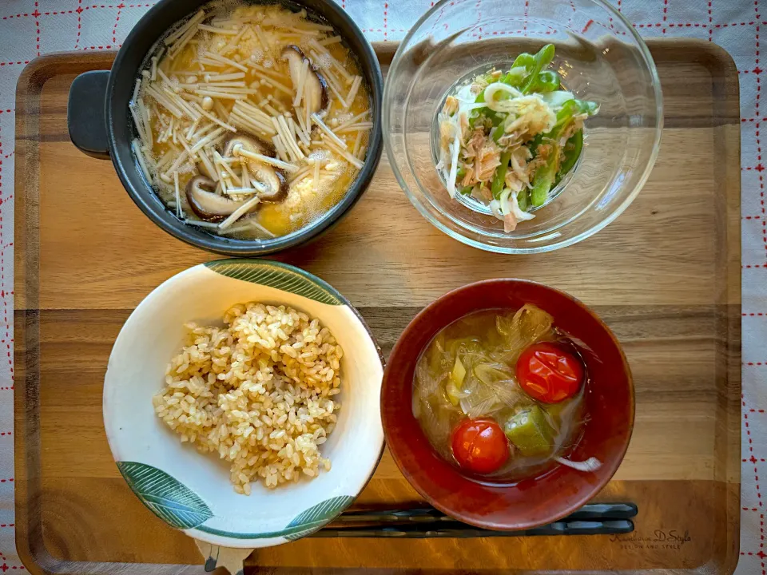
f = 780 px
Is the sliced shiitake mushroom @ (209, 200)'s width under 30 millimetres? True or false?
Answer:
true
The red lacquer bowl @ (530, 490) width? A rough figure will do. Don't use digits.
Answer:
one hundred sixteen millimetres
In the real world, how wide is the cherry tomato @ (549, 373)? A rough figure will do. Don't use digits.
Answer:
twenty-seven millimetres
Can I get the width of the white bowl with green leaf pattern @ (204, 475)? A rough figure will do. Don't use digits.
Answer:
one hundred thirty-seven millimetres
